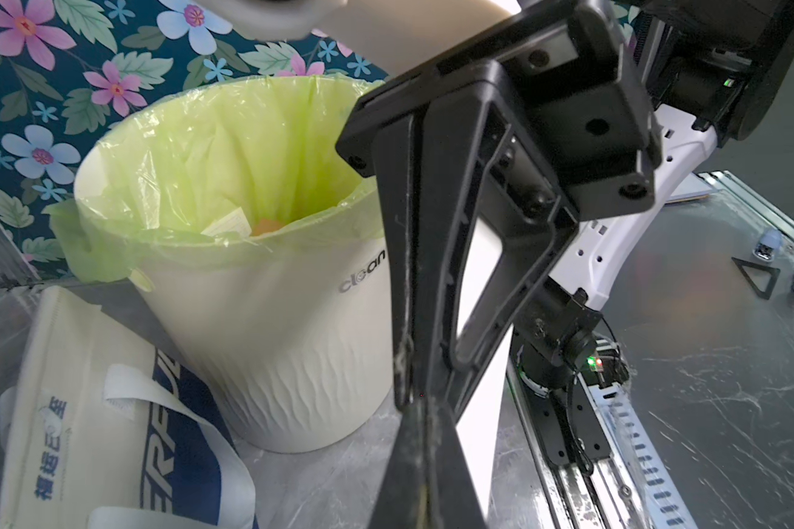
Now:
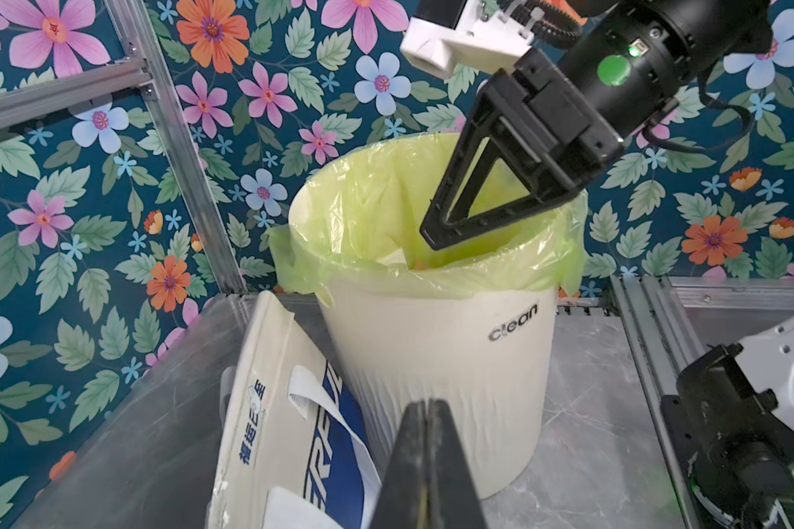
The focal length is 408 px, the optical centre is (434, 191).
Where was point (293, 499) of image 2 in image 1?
[126, 514]
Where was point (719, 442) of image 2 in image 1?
[543, 337]
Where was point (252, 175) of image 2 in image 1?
[20, 133]
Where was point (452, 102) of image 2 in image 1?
[285, 40]
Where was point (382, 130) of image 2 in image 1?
[202, 72]
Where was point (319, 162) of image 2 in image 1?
[121, 113]
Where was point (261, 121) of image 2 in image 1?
[21, 61]
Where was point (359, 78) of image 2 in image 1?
[162, 8]
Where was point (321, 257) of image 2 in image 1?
[126, 236]
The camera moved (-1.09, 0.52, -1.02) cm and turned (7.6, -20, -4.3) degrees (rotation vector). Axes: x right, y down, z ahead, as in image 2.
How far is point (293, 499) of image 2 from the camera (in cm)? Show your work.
In image 1: (126, 514)
Lens distortion: small, but non-square pixels can throw off triangulation
Estimated depth ≈ 24.6 cm
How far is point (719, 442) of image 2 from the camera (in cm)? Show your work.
In image 1: (543, 337)
Lens distortion: small, but non-square pixels can throw off triangulation
Estimated depth ≈ 34.0 cm
